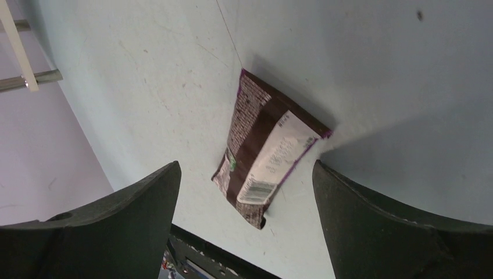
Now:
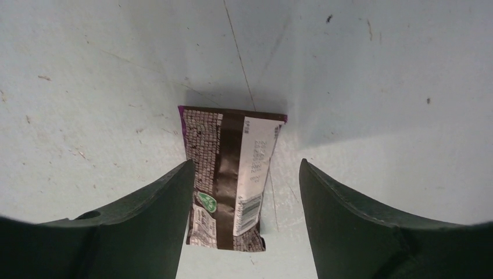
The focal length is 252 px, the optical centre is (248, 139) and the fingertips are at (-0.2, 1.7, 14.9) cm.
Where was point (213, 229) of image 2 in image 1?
[226, 183]
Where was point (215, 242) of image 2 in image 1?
[225, 193]
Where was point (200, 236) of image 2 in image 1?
[220, 181]
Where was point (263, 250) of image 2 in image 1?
[259, 228]
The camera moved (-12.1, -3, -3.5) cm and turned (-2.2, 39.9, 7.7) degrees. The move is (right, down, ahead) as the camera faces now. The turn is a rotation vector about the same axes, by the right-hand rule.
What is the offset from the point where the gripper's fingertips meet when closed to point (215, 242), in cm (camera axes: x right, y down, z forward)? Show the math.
In image 1: (225, 193)
Lens distortion: small
Without the rotation = (225, 193) rotated by (2.2, -39.9, -7.7) degrees = (9, 220)
Shift in x = 9 - 215 = -206 px
Pixels from centre = 9 - 248 = -239 px
Depth = (focal length * move right - pixels from centre * move ahead) / shift = (252 * (-12.1) - (-239) * (-3.5)) / (-206) = (-3049.2 - 836.5) / (-206) = -3885.7 / (-206) = 18.9 cm
Right of the camera = (x - centre x) * depth / focal length = (215 - 248) * 18.9 / 252 = -2.5 cm
Down from the camera = (y - centre y) * depth / focal length = (242 - 139) * 18.9 / 252 = 7.7 cm
From the fingertips = (right, down, depth) - fingertips = (-2.5, 7.7, 18.9) - (-0.2, 1.7, 14.9) = (-2.3, 6.0, 4.0) cm
Would closing now pinch that exact spot? no
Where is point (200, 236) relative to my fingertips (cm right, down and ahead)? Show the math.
In image 1: (220, 181)
Lens distortion: small
Without the rotation = (220, 181) rotated by (2.2, -39.9, -7.7) degrees = (-3, 206)
Shift in x = -3 - 200 = -203 px
Pixels from centre = -3 - 248 = -251 px
Depth = (focal length * move right - pixels from centre * move ahead) / shift = (252 * (-12.1) - (-251) * (-3.5)) / (-203) = (-3049.2 - 878.5) / (-203) = -3927.7 / (-203) = 19.3 cm
Right of the camera = (x - centre x) * depth / focal length = (200 - 248) * 19.3 / 252 = -3.7 cm
Down from the camera = (y - centre y) * depth / focal length = (236 - 139) * 19.3 / 252 = 7.4 cm
From the fingertips = (right, down, depth) - fingertips = (-3.7, 7.4, 19.3) - (-0.2, 1.7, 14.9) = (-3.5, 5.7, 4.4) cm
Would closing now pinch that exact spot? no
